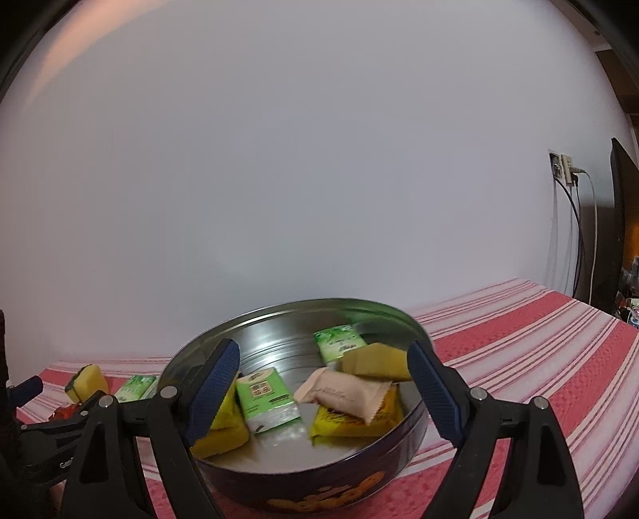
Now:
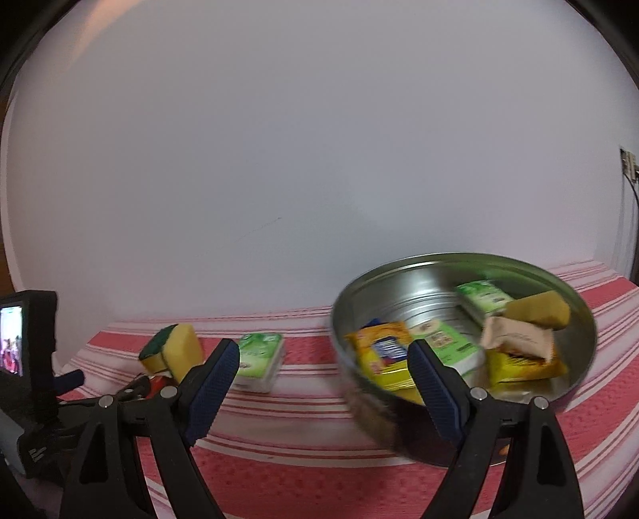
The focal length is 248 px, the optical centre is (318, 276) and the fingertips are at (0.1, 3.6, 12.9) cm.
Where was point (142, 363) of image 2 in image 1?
[67, 394]
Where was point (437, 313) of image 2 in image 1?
[288, 361]
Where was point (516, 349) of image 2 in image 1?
[330, 406]
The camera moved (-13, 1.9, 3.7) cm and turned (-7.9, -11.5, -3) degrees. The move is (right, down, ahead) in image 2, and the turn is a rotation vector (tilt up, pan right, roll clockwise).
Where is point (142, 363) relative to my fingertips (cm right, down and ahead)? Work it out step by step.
In image 1: (67, 394)
Lens distortion: too large to triangulate
Estimated depth ≈ 24.2 cm
Right of the camera ≈ -22.5 cm
Down from the camera ≈ 11.1 cm
From the fingertips = (right, down, depth) − fingertips = (-22.5, 11.1, 24.2) − (0.1, 3.6, 12.9) = (-22.6, 7.5, 11.3) cm
Between the fingers? no
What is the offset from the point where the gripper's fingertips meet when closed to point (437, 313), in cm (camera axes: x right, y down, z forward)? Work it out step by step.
In image 1: (288, 361)
Lens distortion: too large to triangulate
Estimated depth ≈ 29.4 cm
Right of the camera ≈ 15.4 cm
Down from the camera ≈ 4.9 cm
From the fingertips = (right, down, depth) − fingertips = (15.4, 4.9, 29.4) − (0.1, 3.6, 12.9) = (15.3, 1.3, 16.5) cm
Between the fingers? no
